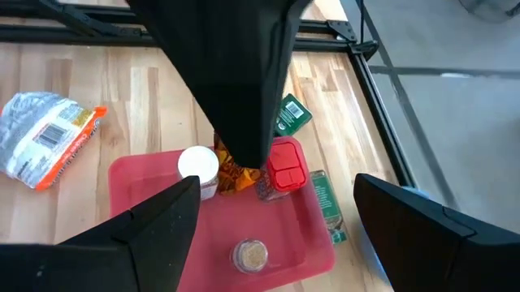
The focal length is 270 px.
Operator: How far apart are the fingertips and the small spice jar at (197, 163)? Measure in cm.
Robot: 19.5 centimeters
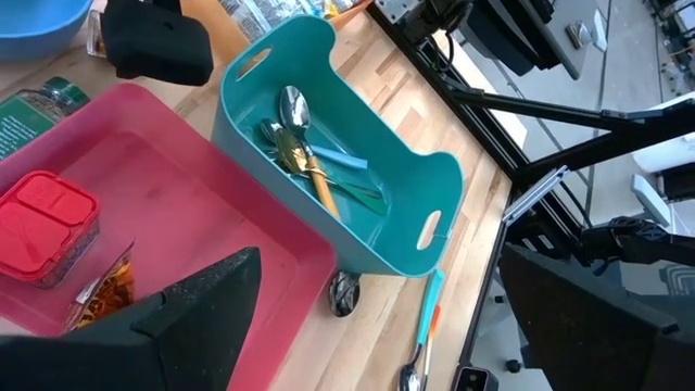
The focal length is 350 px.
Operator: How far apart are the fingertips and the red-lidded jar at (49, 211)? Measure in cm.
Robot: 23.9 centimeters
